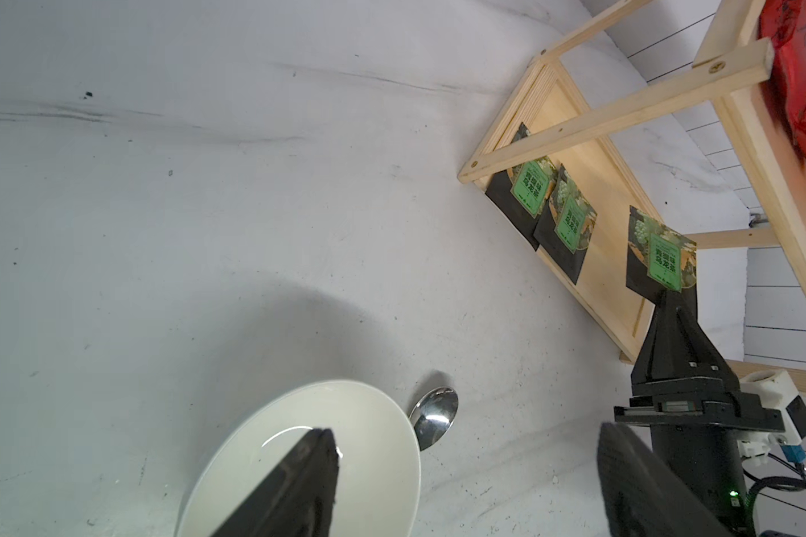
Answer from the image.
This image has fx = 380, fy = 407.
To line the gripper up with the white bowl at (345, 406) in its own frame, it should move 72 mm left and 119 mm down.
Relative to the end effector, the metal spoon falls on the left.
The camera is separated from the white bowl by 245 mm.
